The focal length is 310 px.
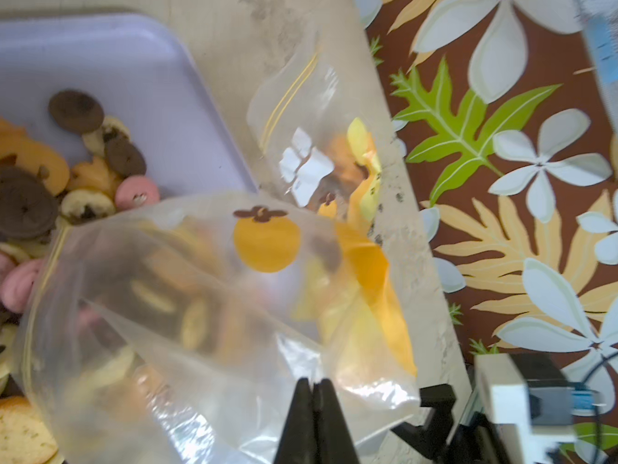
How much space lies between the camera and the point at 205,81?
0.291 meters

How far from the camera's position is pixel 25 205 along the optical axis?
0.171 meters

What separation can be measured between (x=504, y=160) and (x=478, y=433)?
0.385 m

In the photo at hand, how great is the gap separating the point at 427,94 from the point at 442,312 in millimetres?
354

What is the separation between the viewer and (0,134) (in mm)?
174

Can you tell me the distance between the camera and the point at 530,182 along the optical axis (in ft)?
1.534

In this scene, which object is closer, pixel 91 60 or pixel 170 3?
pixel 91 60

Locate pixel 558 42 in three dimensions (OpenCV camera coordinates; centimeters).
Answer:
(33.0, -23.5, 39.9)

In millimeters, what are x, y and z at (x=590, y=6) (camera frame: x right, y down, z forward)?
(281, -211, 300)

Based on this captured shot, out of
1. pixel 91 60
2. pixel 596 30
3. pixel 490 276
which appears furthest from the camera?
pixel 490 276

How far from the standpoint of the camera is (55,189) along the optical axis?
0.187 metres

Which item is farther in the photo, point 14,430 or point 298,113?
point 298,113

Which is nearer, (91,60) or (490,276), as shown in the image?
(91,60)

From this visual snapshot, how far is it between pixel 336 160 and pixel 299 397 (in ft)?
0.811

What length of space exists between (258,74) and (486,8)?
360mm

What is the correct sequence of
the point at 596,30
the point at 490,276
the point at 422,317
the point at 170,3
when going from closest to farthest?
1. the point at 170,3
2. the point at 596,30
3. the point at 422,317
4. the point at 490,276

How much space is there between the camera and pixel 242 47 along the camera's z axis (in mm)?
326

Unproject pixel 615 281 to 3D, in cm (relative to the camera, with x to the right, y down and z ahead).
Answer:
(43.4, 6.5, 43.3)

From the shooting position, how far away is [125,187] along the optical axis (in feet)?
0.684

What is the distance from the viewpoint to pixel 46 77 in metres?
0.207

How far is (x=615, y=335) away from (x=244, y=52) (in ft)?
2.043

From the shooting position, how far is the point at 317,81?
1.025ft

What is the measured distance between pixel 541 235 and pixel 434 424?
35.7 centimetres
